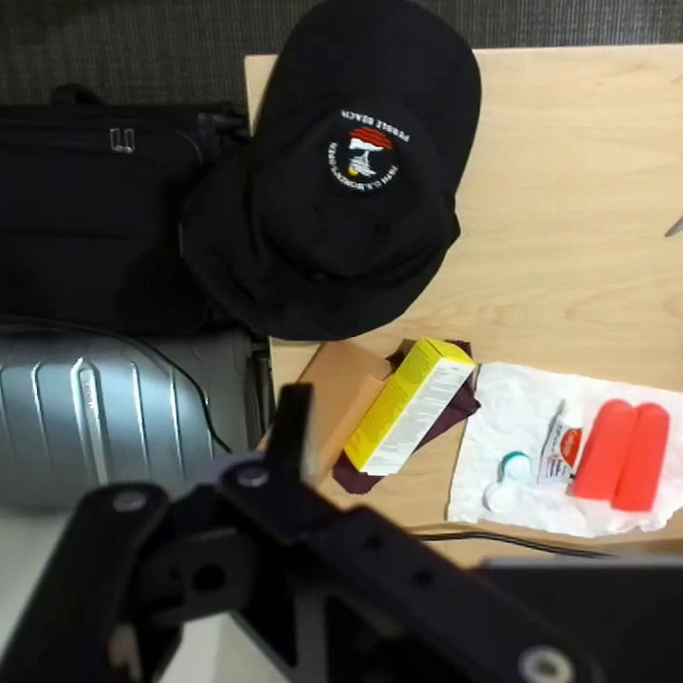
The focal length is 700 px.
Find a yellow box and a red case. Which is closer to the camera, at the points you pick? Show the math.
Yellow box: at (408, 407), depth ≈ 59.3 cm
Red case: at (620, 454), depth ≈ 69.1 cm
Compare the depths: 59.3 < 69.1
Closer: yellow box
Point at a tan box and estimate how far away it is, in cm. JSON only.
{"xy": [346, 384], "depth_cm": 59.2}
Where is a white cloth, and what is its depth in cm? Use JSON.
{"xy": [515, 407], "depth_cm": 67.1}
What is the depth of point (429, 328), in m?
0.634
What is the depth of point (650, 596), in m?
0.091
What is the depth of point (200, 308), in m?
1.157
